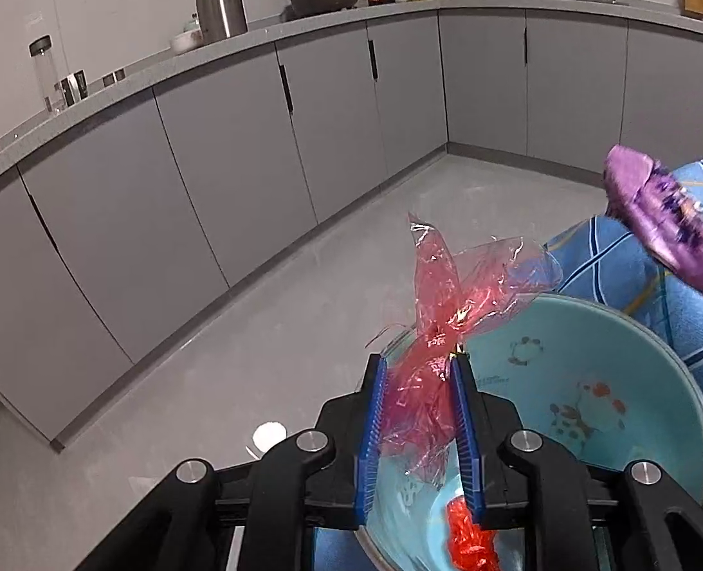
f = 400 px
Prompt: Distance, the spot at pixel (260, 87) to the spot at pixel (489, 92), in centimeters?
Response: 99.9 centimeters

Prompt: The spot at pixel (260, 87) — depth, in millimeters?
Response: 1024 millimeters

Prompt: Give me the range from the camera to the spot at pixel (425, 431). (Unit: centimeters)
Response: 13.1 centimeters

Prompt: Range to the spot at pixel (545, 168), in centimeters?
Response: 151.5 centimeters

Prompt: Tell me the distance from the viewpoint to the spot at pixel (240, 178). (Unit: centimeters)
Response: 110.6 centimeters

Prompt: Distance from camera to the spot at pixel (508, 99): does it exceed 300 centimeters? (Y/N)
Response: N

